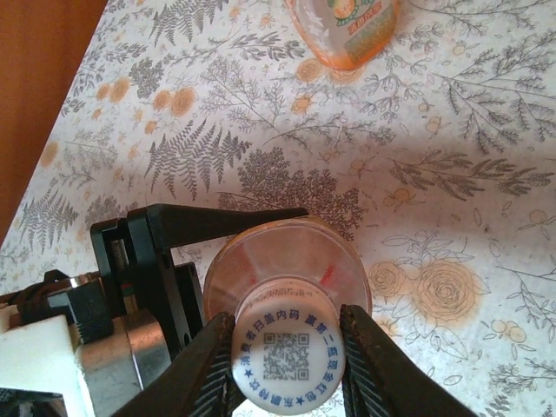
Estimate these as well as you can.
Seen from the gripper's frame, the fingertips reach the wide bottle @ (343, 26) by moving 0.046 meters right, 0.082 meters up and 0.223 meters forward.
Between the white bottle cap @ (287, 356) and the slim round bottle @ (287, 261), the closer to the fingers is the white bottle cap.
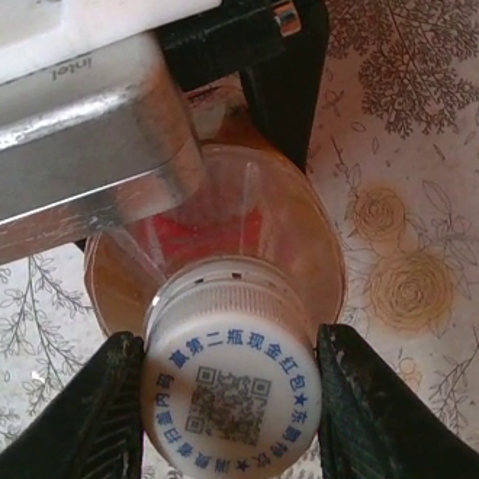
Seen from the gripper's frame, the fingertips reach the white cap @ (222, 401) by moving 0.001 meters left, 0.002 meters down and 0.008 meters back.
